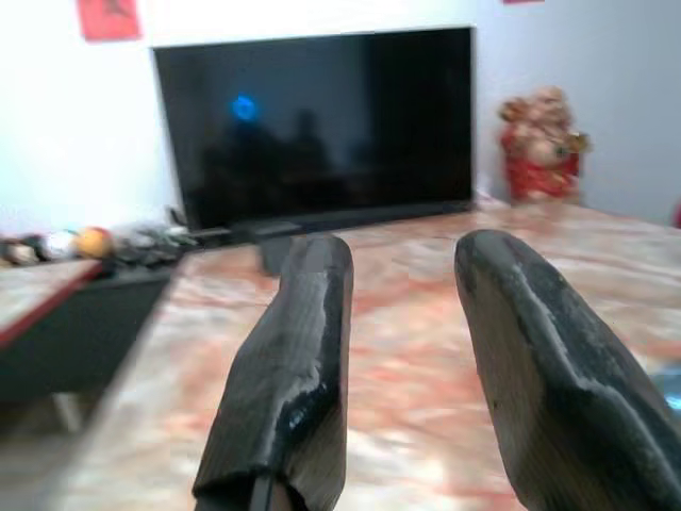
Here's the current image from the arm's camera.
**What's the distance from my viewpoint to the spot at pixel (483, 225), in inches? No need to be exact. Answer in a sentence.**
The depth of the spot at pixel (483, 225) is 34 in.

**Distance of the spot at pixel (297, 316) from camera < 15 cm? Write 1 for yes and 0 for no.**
1

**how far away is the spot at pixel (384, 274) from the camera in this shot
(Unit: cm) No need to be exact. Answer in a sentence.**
The z-distance from the camera to the spot at pixel (384, 274) is 65 cm.

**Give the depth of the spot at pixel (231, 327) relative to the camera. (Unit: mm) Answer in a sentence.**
The distance from the camera to the spot at pixel (231, 327) is 528 mm.

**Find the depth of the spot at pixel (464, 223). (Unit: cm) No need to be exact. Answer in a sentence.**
From where the picture was taken, the spot at pixel (464, 223) is about 89 cm away.

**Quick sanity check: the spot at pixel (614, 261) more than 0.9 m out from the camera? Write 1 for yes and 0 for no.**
0

